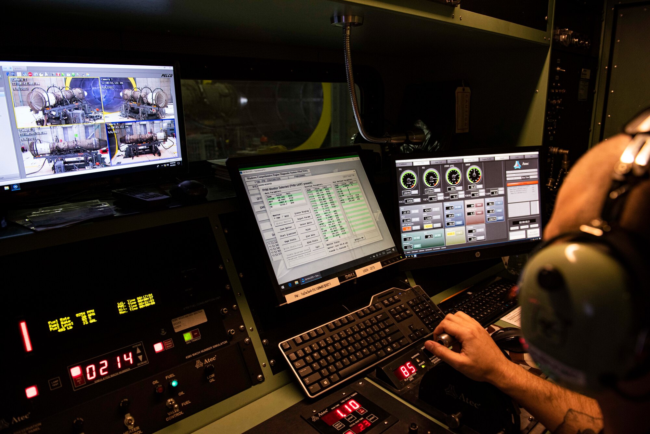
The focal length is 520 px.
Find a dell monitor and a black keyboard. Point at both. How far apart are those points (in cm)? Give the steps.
Dell monitor: pixel (313, 219), depth ≈ 139.6 cm
Black keyboard: pixel (358, 338), depth ≈ 129.7 cm
Offset across the image ≈ 32.0 cm
Depth offset = 139.6 − 129.7 = 9.9 cm
Total distance = √(offset across the image² + depth offset²) = √(32.0² + 9.9²) = 33.5 cm
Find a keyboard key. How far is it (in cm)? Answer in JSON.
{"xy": [357, 366], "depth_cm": 123.0}
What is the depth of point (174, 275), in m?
1.187
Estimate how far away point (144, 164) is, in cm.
129.4
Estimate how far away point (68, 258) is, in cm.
108.2
